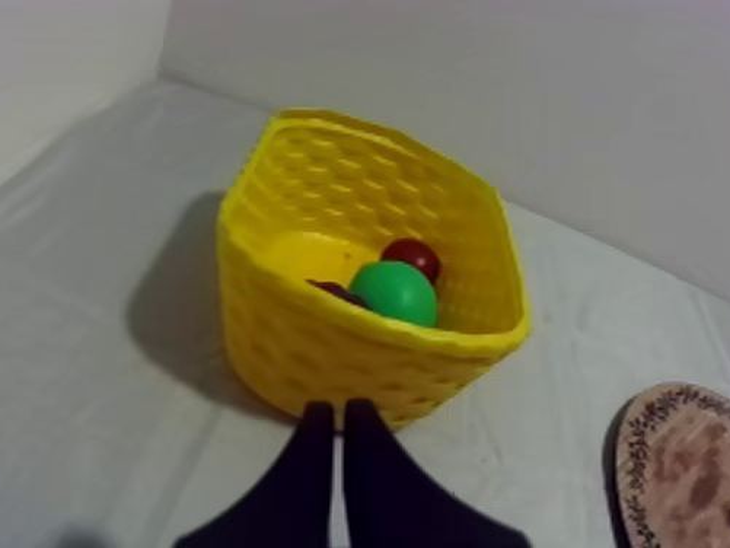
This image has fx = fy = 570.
Give me the depth of pixel (213, 299). In mm, please. Use a full sentence.
Answer: In this image, the depth of pixel (213, 299) is roughly 394 mm.
Need the closer of pixel (182, 483) and the green toy fruit at (394, 292) to the camera. Use a full sentence.
Answer: Pixel (182, 483) and the green toy fruit at (394, 292) differ in depth, and the closer of them is pixel (182, 483).
Tell me the distance from the viewpoint to pixel (561, 210). In mm, please. Tell me briefly.
Answer: Pixel (561, 210) sits 652 mm from the camera.
How far from the camera would you say pixel (669, 338) is, in mm? Use a full sentence.
Answer: The estimated depth of pixel (669, 338) from the camera is 495 mm.
If I'm looking through this camera, how far away is pixel (474, 402), in mm? Use a full sentence.
Answer: By my estimate, pixel (474, 402) is 377 mm from the camera.
Say the depth of pixel (633, 502). In mm, please. Tell me briefly.
Answer: Along the camera's viewing axis, pixel (633, 502) is 322 mm out.
